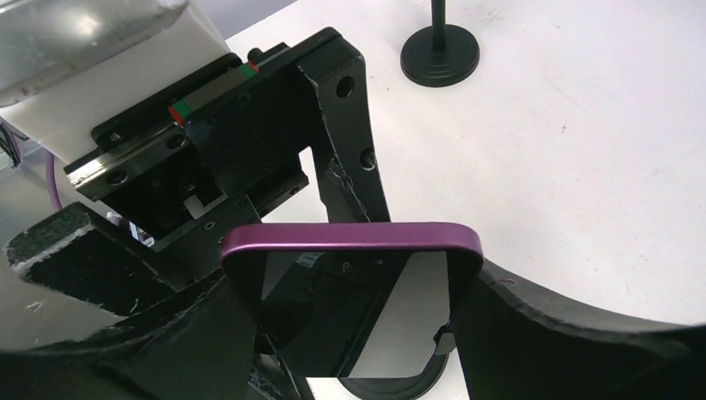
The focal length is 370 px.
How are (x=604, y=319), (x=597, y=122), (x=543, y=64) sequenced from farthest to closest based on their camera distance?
(x=543, y=64)
(x=597, y=122)
(x=604, y=319)

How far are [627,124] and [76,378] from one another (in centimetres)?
54.2

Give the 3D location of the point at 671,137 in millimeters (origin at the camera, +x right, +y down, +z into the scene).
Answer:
(363, -71, 417)

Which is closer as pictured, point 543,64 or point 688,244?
point 688,244

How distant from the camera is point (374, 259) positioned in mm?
93

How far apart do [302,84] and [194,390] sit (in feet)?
0.316

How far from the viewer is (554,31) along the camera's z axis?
1.717ft

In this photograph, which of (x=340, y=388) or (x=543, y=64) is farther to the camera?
(x=543, y=64)

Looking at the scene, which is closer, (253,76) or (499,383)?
(499,383)

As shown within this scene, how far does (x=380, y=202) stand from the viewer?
6.13 inches

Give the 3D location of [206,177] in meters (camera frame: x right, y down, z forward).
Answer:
(-0.058, -0.009, 0.146)

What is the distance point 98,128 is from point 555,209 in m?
0.423

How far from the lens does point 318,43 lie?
0.407ft

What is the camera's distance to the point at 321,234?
9.1 centimetres

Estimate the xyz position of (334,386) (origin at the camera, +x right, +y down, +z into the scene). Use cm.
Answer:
(-1.9, 18.9, 37.4)

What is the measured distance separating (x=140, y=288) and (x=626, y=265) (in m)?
0.424

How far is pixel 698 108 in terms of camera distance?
427 mm

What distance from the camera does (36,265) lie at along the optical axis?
9.9 centimetres

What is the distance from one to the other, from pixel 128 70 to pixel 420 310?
0.116m

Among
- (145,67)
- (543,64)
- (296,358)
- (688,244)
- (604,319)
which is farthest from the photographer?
(543,64)

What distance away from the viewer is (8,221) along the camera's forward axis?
22.71 inches

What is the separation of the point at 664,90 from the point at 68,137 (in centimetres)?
58.3

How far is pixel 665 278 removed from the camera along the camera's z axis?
1.165ft
